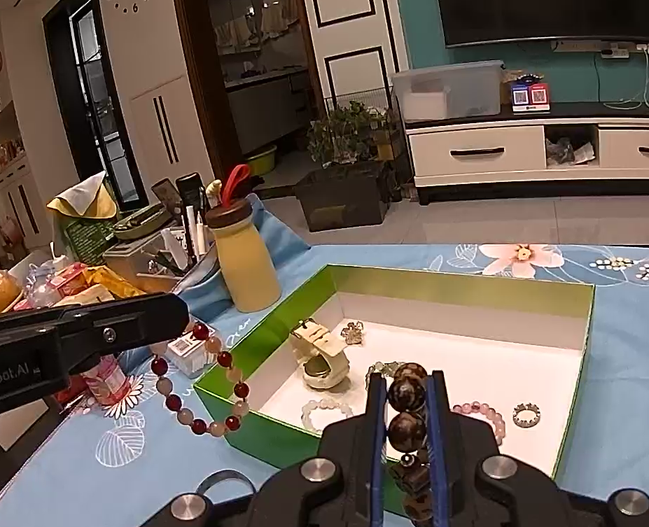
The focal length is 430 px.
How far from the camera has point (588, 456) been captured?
0.796 feet

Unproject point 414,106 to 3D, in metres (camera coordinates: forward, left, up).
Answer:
(1.800, -0.377, 0.700)

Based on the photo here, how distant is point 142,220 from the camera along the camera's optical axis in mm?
726

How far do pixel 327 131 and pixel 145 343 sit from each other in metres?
1.999

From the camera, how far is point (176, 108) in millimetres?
2711

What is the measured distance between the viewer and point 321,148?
2.088 m

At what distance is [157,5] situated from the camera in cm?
237.2

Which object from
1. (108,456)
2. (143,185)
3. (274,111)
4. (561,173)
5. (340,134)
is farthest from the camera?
(274,111)

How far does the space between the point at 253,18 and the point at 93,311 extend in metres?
4.524

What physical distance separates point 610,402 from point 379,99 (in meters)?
2.079

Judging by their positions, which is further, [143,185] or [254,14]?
[254,14]

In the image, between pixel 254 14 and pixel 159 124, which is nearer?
pixel 159 124

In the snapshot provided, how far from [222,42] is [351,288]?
4248mm

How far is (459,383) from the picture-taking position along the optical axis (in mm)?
351

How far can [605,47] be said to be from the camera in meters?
1.510

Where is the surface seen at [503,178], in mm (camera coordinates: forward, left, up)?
(1753, -775, 384)

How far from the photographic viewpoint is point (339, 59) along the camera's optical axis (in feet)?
6.908
